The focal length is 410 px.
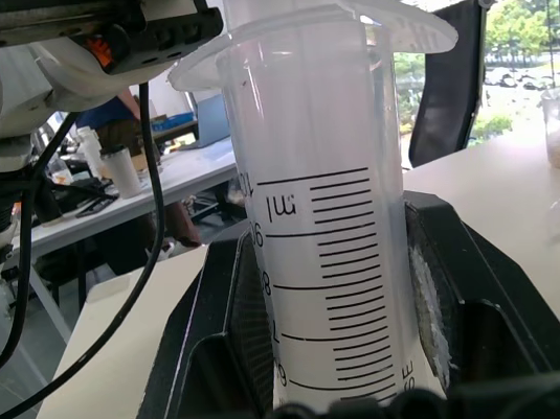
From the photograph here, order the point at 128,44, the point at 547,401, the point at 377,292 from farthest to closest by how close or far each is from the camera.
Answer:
the point at 128,44
the point at 377,292
the point at 547,401

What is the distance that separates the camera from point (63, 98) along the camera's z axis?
192 mm

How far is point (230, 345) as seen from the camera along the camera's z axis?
64 millimetres

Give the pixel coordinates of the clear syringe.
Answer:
[319, 246]

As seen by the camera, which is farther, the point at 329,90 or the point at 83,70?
the point at 83,70

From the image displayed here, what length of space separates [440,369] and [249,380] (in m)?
0.03

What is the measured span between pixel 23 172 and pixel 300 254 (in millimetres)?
219

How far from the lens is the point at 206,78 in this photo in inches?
3.53

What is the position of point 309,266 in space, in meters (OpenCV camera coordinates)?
(0.005, 0.011, 0.077)

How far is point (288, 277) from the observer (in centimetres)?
7.9

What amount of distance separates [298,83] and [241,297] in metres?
0.04

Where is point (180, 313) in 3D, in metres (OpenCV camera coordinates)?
(-0.016, 0.017, 0.070)

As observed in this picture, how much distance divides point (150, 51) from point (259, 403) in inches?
3.82

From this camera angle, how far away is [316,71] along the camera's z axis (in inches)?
2.84

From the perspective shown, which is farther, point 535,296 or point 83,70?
point 83,70

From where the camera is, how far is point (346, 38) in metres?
0.07

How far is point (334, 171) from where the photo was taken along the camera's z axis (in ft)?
0.24

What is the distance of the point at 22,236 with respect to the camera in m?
0.26
